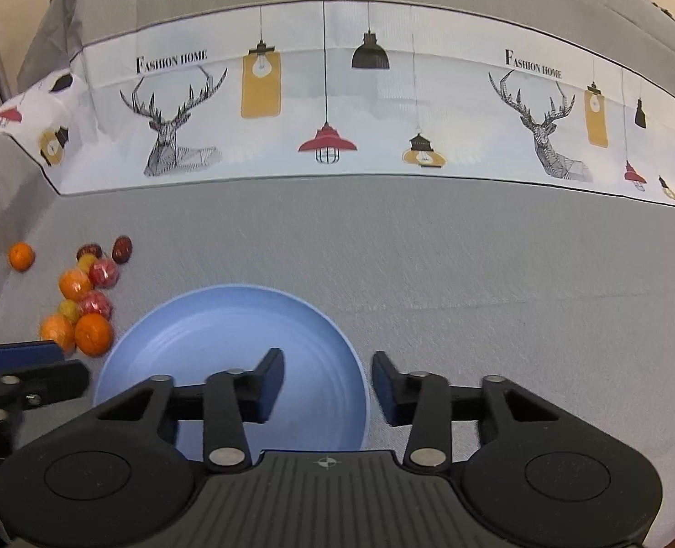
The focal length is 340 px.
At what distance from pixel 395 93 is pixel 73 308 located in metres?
0.502

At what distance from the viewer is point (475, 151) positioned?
1.538 ft

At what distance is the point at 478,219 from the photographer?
37.7 centimetres

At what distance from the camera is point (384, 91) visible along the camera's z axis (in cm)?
46.1

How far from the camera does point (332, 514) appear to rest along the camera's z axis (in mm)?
43

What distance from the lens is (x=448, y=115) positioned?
472 mm

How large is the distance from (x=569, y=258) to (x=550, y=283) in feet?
0.211

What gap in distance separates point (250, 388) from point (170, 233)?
1.035ft

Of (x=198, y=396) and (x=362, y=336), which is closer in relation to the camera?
(x=198, y=396)

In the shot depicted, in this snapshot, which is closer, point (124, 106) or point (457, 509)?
point (457, 509)

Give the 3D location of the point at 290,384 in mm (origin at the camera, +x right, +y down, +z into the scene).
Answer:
(-34, 80, 238)

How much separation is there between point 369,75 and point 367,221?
25.8 cm

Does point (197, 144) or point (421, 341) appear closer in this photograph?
point (421, 341)

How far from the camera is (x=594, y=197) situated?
43.2cm

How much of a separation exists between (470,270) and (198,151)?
40.7 cm

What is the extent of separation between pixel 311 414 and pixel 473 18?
0.603 m

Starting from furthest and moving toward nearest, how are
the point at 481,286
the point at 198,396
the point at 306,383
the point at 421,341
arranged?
the point at 481,286 → the point at 421,341 → the point at 306,383 → the point at 198,396

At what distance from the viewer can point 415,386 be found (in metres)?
0.096

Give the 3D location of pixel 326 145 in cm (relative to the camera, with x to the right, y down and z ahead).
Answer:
(-1.5, -18.1, 46.0)

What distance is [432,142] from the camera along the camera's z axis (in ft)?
1.545

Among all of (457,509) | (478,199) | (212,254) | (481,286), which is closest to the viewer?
(457,509)

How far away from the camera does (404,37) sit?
1.413ft

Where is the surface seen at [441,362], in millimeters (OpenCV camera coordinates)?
(82, 69, 256)
